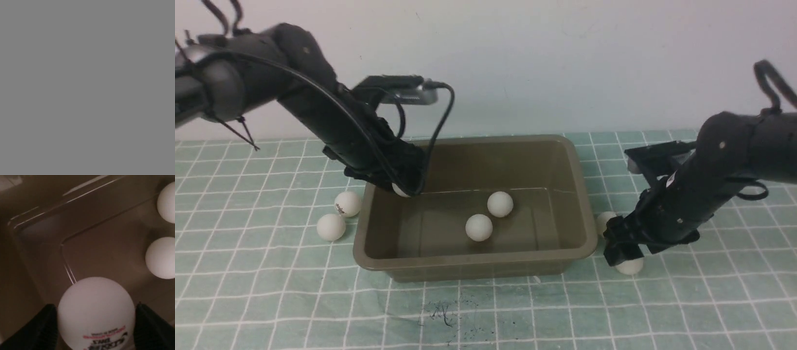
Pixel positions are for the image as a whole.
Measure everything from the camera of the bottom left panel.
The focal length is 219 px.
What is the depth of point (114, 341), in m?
0.099
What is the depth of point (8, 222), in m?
0.192
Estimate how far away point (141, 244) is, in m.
0.224
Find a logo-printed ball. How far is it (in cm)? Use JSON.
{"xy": [95, 313], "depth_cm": 9.7}
